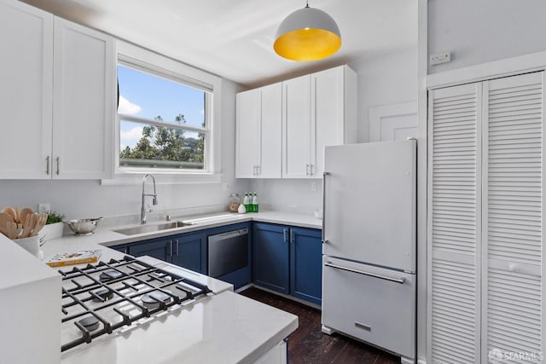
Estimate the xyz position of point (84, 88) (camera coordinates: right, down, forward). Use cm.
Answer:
(-144, -72, 210)

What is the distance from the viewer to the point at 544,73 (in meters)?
1.54

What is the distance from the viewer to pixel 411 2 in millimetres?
2047

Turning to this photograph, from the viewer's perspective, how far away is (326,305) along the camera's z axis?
2.37 metres

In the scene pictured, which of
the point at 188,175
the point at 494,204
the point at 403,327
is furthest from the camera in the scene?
the point at 188,175

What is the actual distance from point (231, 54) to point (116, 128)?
1399 mm

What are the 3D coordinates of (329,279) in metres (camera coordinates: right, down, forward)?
(0.49, 0.84, 2.35)

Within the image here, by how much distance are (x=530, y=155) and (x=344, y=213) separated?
3.93 ft

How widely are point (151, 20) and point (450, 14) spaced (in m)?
2.27

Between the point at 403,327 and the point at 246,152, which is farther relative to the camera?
the point at 246,152

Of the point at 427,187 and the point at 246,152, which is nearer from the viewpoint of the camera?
the point at 427,187

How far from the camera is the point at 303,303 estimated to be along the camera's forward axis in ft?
9.34

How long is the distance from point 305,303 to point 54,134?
2626 millimetres

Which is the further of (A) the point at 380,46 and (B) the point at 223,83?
(B) the point at 223,83

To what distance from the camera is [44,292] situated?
54 centimetres

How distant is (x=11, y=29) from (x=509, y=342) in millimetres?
3625

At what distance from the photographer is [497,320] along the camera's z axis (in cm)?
165

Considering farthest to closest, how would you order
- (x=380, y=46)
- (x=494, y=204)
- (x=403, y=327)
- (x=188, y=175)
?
1. (x=188, y=175)
2. (x=380, y=46)
3. (x=403, y=327)
4. (x=494, y=204)

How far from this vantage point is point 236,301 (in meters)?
0.97

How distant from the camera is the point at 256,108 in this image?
11.7 ft

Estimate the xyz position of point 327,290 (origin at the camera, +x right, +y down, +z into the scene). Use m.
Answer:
(0.47, 0.94, 2.37)

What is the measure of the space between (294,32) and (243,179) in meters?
2.43

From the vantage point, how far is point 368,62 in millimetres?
3035
